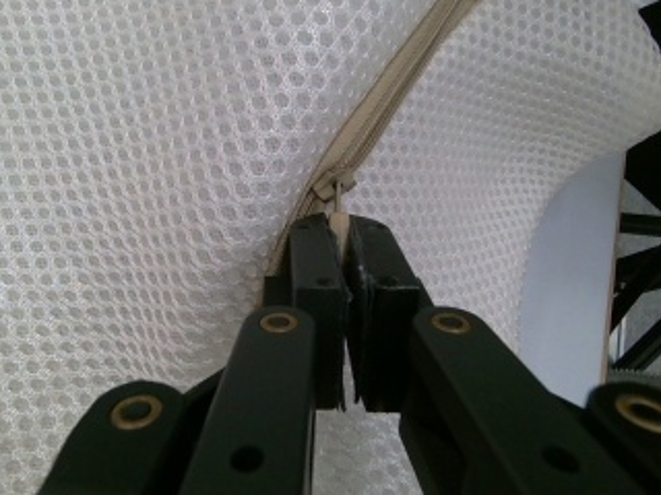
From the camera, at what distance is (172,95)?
116 mm

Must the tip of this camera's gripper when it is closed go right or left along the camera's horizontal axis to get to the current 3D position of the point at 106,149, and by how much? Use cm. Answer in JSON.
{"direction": "left", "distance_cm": 6.0}

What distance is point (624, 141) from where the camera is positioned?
6.88 inches

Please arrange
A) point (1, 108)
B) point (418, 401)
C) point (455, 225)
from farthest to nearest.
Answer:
point (455, 225)
point (1, 108)
point (418, 401)

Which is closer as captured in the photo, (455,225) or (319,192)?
(319,192)

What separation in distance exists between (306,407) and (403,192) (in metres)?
0.092

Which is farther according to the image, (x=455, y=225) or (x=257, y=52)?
(x=455, y=225)

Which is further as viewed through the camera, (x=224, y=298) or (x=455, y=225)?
(x=455, y=225)

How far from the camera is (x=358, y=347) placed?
0.273 ft

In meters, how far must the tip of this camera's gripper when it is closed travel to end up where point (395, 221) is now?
0.030

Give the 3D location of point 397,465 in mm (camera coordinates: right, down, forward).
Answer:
(16, 52, 109)

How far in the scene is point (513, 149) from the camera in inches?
6.47

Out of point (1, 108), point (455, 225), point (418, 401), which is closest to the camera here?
point (418, 401)

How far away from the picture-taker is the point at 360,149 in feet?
0.356

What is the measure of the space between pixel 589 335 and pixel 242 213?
160 millimetres

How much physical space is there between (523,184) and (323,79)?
0.345 feet

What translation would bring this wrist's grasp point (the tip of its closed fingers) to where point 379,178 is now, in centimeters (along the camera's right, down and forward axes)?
(1.3, -2.1, 1.2)

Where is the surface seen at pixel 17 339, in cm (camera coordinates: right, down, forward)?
(-7.1, 2.1, 9.6)

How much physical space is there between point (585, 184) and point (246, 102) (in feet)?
0.611

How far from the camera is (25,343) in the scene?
0.316 feet

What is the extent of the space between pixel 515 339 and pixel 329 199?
0.099 meters

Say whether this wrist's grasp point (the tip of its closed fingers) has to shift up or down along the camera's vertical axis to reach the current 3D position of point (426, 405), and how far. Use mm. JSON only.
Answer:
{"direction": "down", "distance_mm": 23}

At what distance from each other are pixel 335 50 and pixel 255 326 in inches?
2.43

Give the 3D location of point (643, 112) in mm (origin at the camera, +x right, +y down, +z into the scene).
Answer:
(109, -48, 167)

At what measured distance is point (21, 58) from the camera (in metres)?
0.113

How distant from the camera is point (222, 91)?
0.110 metres

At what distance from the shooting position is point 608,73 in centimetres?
15.7
